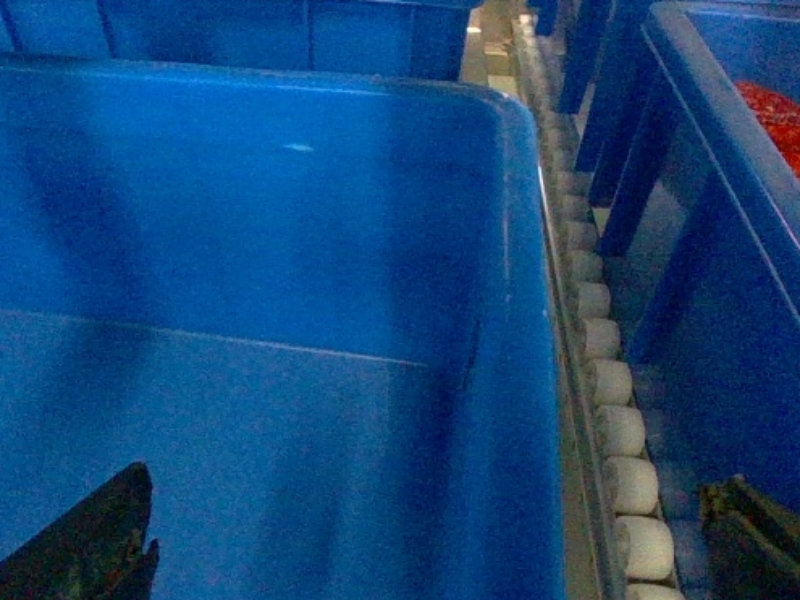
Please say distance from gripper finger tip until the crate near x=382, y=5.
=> Around 35.9 centimeters
